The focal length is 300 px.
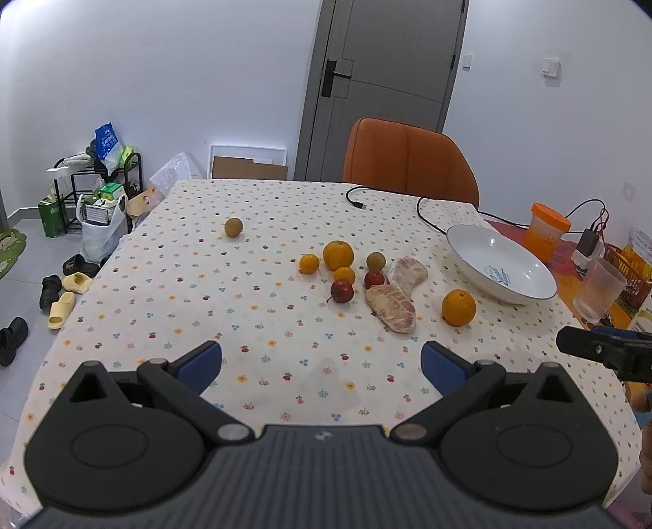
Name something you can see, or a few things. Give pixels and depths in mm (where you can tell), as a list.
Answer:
- dotted tablecloth [261,309]: 302 mm
- white bowl [526,261]: 456 mm
- orange chair [410,161]: 812 mm
- brown fruit [233,227]: 400 mm
- big orange [459,307]: 313 mm
- black cable [358,204]

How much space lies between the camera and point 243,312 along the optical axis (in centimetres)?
29.3

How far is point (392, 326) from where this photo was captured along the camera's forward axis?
302 millimetres

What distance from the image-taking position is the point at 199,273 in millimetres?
331

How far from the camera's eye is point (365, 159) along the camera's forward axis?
698mm

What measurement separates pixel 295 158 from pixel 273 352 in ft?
5.484

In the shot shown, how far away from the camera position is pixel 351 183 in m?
0.657

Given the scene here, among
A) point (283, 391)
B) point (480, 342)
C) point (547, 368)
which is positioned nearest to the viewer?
point (547, 368)

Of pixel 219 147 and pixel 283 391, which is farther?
pixel 219 147

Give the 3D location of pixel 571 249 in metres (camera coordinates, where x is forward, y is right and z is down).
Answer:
(0.680, 0.747, -0.068)

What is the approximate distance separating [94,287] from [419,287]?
398mm

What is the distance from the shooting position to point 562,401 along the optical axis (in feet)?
0.207

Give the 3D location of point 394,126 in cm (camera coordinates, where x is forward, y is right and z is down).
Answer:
(76.8, 20.1, -40.9)

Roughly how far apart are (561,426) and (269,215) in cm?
47.2

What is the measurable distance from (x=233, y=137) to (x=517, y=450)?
187.0 centimetres

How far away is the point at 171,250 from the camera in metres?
0.359

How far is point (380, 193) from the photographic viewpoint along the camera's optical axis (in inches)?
25.49

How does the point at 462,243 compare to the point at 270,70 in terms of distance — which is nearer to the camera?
the point at 462,243
